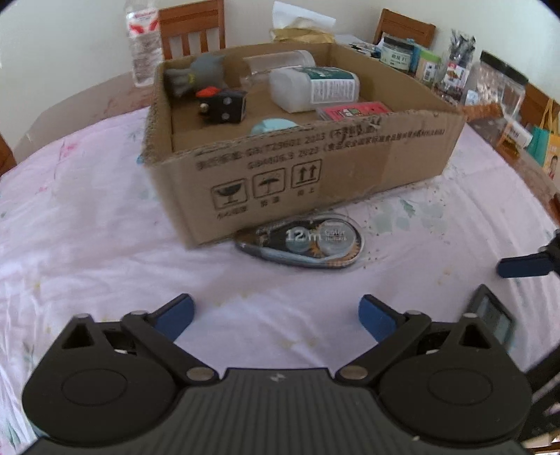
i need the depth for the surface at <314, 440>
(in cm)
Approximately 3.9 cm.

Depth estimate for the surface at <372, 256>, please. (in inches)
Its depth is about 6.8 in.

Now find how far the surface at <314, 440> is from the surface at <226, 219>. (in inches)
5.3 in or so.

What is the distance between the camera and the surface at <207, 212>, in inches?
Depth: 5.8 in.

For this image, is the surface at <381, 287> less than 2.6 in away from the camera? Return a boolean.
False

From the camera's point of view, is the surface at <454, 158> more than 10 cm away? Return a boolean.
True

